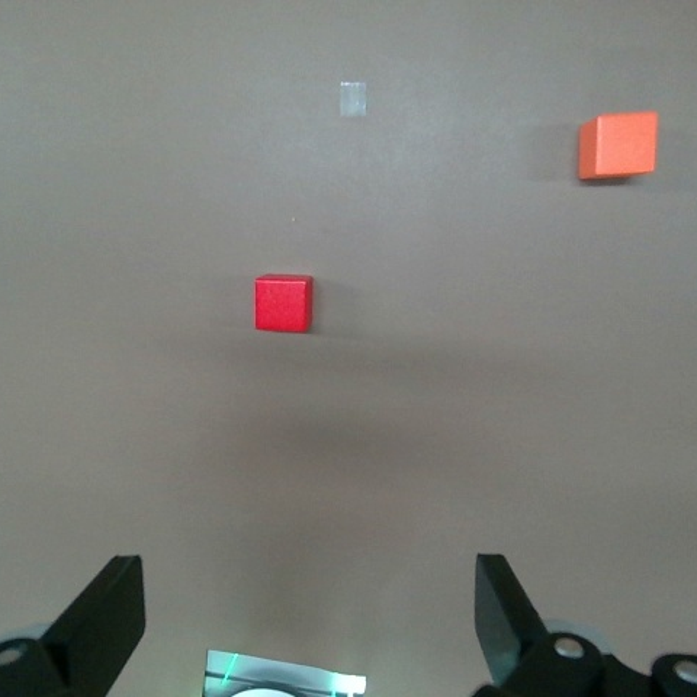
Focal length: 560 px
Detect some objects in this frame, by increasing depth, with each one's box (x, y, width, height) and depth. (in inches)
orange cube: [579, 112, 79, 68]; 18.9 in
clear tape piece: [340, 81, 27, 37]; 20.9 in
red cube: [254, 274, 60, 59]; 21.0 in

